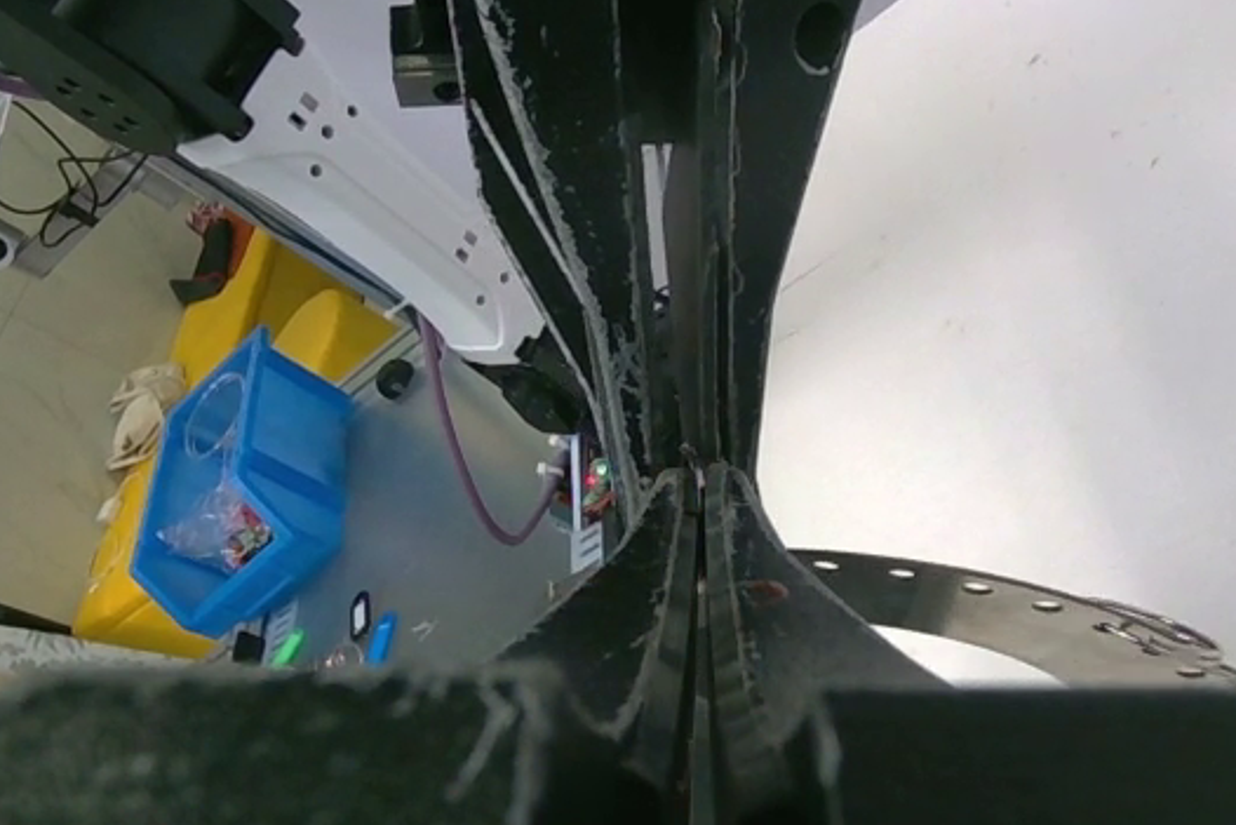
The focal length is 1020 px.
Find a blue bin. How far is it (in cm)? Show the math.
Position in the image: (273, 405)
Edge pixels: (146, 589), (342, 393)
Span in pixels = √((342 − 146)² + (589 − 393)²) = 277 px
Physical span ≈ 24.1 cm
Depth = focal length × physical span ÷ span in pixels = 1020 × 24.1 ÷ 277 = 88.7 cm
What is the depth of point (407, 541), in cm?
81.4
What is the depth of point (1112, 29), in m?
0.595
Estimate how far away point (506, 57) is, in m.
0.131
